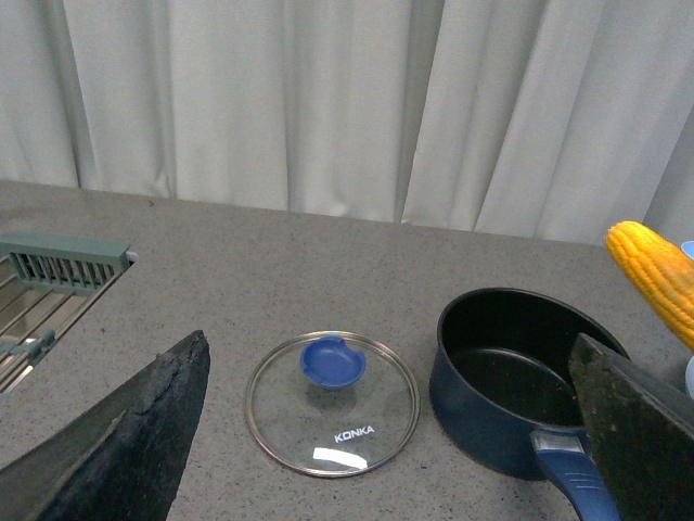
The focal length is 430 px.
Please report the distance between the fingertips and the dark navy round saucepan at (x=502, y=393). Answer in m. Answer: 0.384 metres
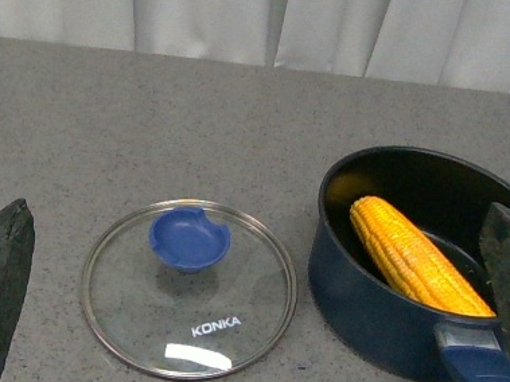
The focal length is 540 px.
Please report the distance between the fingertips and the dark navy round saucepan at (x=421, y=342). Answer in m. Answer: 0.296 metres
